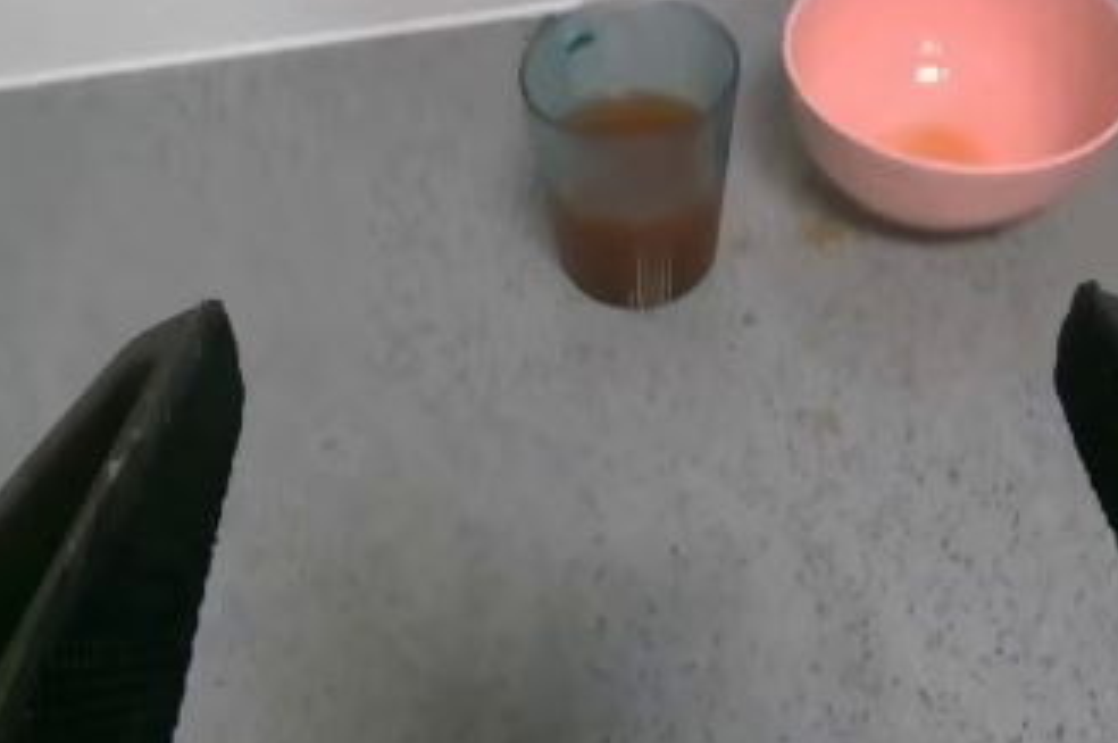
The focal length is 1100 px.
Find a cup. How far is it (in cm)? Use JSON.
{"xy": [635, 144], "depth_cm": 39.4}
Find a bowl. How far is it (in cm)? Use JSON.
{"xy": [962, 83], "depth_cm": 52.2}
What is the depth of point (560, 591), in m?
0.416
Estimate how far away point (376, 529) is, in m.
0.439
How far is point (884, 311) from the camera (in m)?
0.476
